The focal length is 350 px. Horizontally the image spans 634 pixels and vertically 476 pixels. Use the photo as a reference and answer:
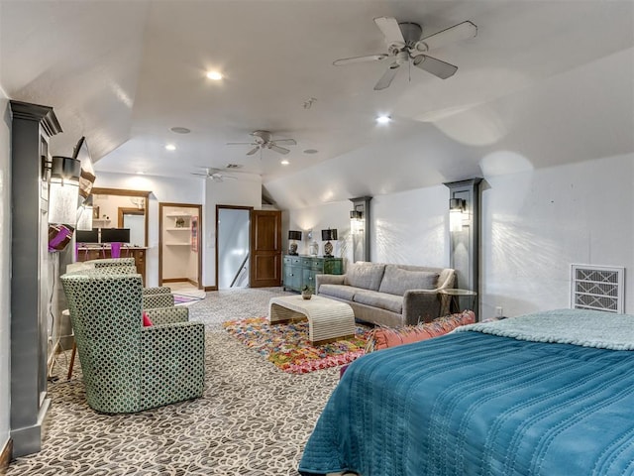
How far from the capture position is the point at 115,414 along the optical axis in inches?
101

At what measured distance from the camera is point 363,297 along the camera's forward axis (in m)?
5.36

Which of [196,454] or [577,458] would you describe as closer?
[577,458]

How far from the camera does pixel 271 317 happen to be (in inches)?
195

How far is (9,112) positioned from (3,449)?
190cm

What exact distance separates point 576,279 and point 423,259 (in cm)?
229

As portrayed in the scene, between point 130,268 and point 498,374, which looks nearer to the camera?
point 498,374

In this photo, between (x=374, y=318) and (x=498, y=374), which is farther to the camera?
(x=374, y=318)

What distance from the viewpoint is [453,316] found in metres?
2.26

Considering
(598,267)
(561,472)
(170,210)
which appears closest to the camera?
(561,472)

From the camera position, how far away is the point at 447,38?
215 cm

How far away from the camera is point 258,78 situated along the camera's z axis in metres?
3.26

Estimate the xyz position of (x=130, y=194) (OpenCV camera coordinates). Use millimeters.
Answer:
(-4207, -971, 7809)

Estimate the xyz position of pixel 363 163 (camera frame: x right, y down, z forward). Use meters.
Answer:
(0.82, -1.34, 6.20)

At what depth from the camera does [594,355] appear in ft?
5.13

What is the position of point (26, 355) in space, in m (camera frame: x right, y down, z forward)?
(-1.75, 0.71, 2.09)

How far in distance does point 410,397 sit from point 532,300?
395 cm

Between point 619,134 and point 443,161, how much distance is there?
204 cm

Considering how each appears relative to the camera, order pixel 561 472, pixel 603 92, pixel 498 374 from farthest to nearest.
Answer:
pixel 603 92 > pixel 498 374 > pixel 561 472

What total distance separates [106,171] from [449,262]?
7.30 m

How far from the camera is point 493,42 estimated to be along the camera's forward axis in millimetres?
2592

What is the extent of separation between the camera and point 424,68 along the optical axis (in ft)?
8.21

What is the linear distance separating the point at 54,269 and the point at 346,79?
140 inches
